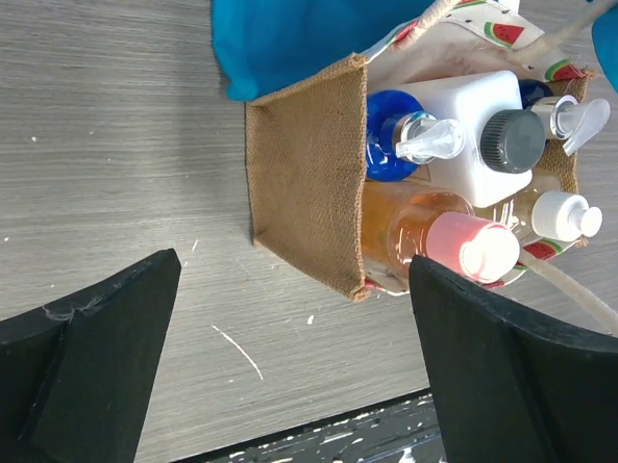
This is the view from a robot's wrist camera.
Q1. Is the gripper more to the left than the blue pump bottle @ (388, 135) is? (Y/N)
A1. Y

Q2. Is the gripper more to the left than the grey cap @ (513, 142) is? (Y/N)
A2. Y

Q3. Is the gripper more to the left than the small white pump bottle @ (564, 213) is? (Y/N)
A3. Y

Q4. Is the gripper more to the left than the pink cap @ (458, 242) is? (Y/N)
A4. Y

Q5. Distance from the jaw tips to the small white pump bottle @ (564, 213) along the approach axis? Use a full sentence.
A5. Projected onto the approach axis, the distance from the fingertips to the small white pump bottle @ (564, 213) comes to 7.7 centimeters.

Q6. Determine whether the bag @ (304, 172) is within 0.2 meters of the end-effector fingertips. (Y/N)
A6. Y

